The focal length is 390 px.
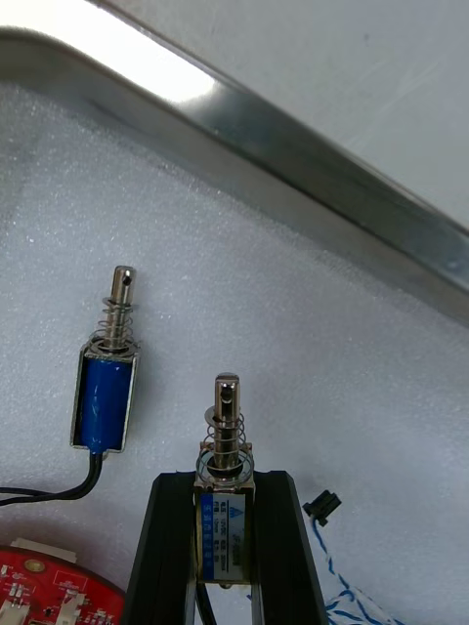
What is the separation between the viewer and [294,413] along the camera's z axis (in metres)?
0.124

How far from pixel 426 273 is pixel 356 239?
0.022 m

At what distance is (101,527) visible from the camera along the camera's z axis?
13.1 cm

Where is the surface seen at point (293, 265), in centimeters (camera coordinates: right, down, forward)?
(2.0, -1.1, 11.2)

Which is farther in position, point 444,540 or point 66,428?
point 444,540

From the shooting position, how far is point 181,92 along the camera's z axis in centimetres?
7.5

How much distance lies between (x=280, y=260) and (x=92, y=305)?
2.21 inches

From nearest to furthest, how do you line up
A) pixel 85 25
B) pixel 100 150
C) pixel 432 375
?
pixel 85 25 → pixel 100 150 → pixel 432 375

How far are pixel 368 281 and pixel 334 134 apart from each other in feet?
0.143

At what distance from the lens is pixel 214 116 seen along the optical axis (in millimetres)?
77

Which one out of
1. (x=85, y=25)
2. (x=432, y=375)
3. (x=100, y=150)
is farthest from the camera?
(x=432, y=375)

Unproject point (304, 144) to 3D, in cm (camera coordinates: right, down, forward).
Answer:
(1.6, -3.3, 7.9)

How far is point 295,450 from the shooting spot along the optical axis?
0.419 ft

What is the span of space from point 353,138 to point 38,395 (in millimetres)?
120

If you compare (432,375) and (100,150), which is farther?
(432,375)

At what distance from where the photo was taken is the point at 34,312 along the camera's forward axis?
0.363 ft

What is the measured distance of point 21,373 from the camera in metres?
0.115

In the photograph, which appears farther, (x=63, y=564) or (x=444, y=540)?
(x=444, y=540)

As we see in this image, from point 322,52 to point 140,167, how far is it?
2.28 inches

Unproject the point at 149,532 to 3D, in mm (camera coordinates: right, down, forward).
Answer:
(-16, 47, 79)

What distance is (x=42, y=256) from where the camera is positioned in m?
0.107

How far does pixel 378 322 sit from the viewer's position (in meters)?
0.118

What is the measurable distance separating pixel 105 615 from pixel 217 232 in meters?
0.127
